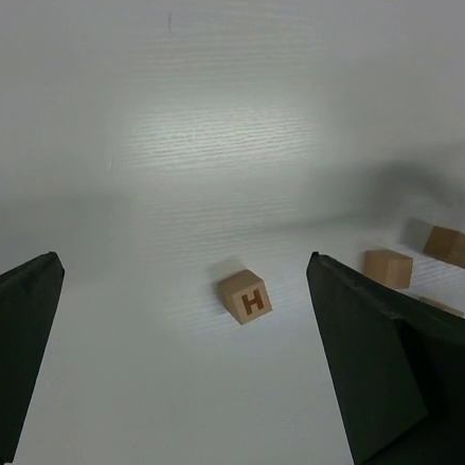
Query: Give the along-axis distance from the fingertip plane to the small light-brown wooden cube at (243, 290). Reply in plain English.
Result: In the gripper's forward direction, the gap from the tips to the small light-brown wooden cube at (243, 290) measures 3.3 inches.
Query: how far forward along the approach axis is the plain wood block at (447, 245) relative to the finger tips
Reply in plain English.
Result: The axial distance from the jaws to the plain wood block at (447, 245) is 5.8 inches.
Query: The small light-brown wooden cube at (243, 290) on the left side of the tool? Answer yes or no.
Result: No.
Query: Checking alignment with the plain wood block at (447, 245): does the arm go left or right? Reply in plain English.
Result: With the gripper as reference, the plain wood block at (447, 245) sits to the right.
